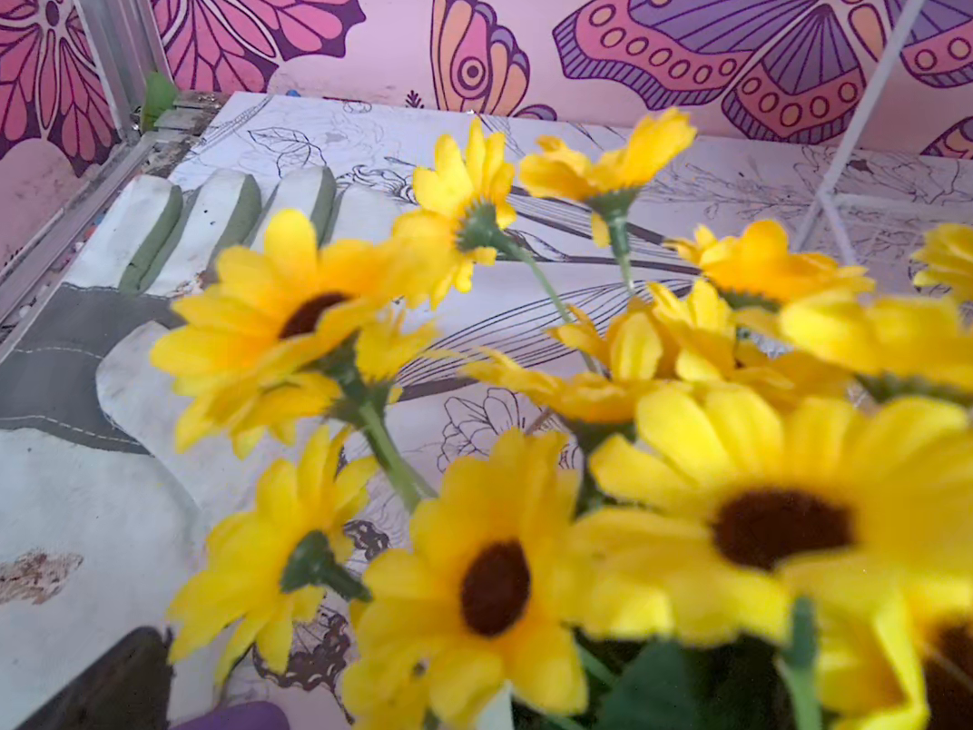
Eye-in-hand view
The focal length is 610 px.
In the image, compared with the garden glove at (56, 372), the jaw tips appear lower.
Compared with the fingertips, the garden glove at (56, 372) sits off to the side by 6 inches left.
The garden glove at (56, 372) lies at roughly 9 inches from the camera.
